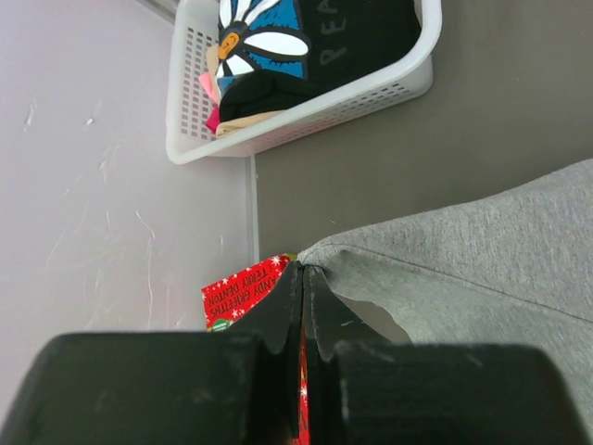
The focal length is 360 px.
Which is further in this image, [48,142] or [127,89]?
[127,89]

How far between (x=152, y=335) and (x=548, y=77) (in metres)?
0.373

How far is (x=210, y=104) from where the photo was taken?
0.504m

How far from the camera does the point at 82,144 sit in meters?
0.392

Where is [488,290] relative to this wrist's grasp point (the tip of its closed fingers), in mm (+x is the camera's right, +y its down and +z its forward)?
(138, 31, 116)

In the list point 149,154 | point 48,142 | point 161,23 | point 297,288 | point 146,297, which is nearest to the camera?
point 297,288

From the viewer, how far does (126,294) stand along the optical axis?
401 mm

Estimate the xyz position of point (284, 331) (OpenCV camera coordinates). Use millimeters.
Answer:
(-4, 23, 78)

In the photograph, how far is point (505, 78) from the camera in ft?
1.059

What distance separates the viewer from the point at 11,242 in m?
0.327

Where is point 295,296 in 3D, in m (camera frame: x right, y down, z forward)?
(-0.002, 0.021, 0.103)

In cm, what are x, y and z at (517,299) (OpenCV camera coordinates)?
(15.7, 5.6, 26.0)

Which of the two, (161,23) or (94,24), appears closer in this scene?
(94,24)

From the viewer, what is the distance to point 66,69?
0.392m

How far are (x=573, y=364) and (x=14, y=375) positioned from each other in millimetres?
444

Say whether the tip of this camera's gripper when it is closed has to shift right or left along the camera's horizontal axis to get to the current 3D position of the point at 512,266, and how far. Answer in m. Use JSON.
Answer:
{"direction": "right", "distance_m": 0.152}

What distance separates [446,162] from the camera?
344 mm

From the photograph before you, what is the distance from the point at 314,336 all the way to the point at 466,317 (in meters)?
0.248

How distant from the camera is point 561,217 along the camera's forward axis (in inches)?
9.94

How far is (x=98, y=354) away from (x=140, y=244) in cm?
42.6

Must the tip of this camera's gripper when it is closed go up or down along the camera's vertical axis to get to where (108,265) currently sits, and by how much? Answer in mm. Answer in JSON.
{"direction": "down", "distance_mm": 27}

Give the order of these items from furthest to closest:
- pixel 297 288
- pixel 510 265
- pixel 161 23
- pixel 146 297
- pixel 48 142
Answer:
pixel 161 23
pixel 146 297
pixel 48 142
pixel 510 265
pixel 297 288

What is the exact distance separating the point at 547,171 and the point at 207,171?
40.9 cm

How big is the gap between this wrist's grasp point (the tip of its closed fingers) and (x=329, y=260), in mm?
12

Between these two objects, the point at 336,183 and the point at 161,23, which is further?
the point at 161,23

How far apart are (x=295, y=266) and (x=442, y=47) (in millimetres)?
332

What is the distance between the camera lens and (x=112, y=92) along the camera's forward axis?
1.409ft
